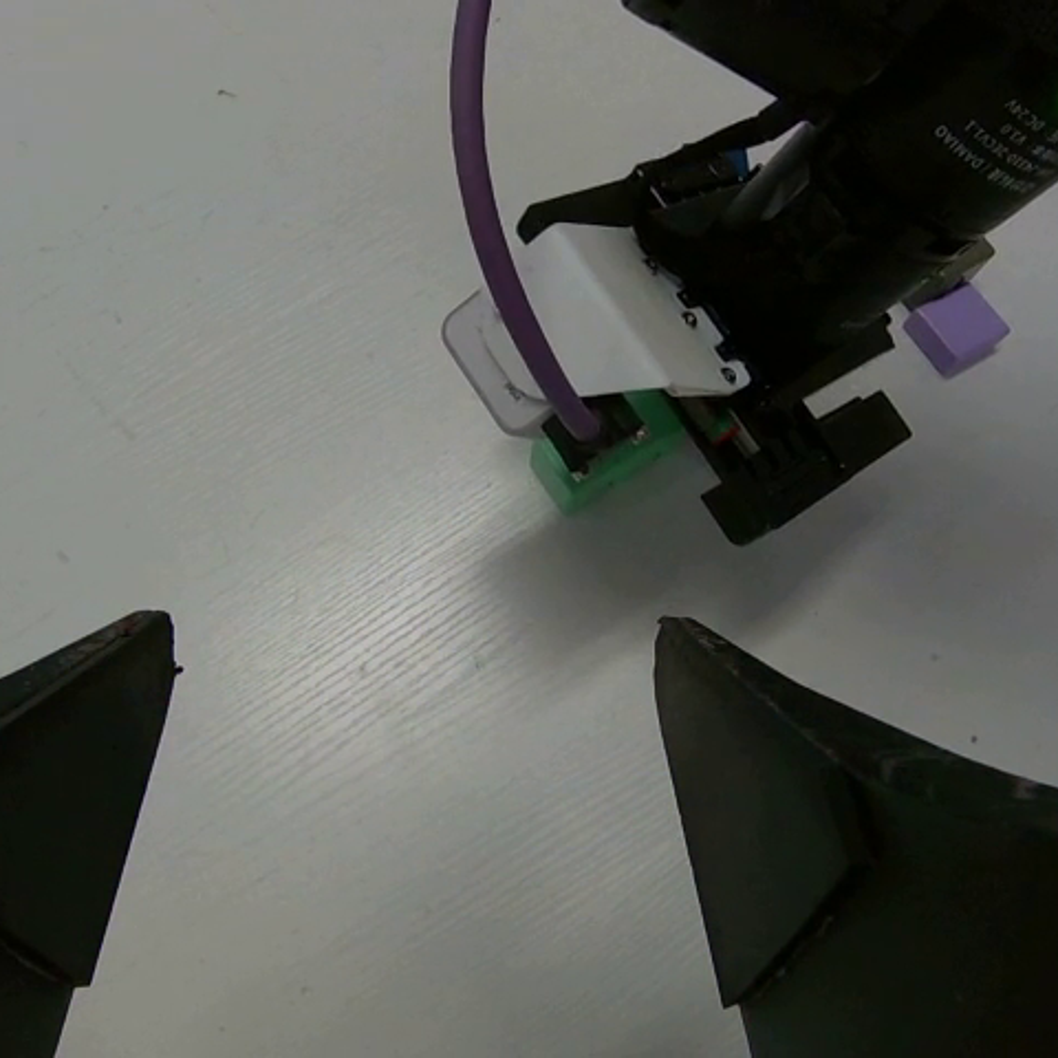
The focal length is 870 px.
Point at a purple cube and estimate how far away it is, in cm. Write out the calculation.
Position in the image: (953, 329)
Opposite edges: (926, 354), (989, 302)
Span in pixels = sqrt((989 - 926)^2 + (354 - 302)^2) = 82 px
True span: about 3.5 cm
Distance = focal length * true span / span in pixels = 870 * 3.5 / 82 = 37.1 cm
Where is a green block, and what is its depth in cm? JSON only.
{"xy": [576, 494], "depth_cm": 35.9}
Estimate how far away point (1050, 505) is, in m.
0.371
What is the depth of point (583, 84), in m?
0.446
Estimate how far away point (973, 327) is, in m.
0.379
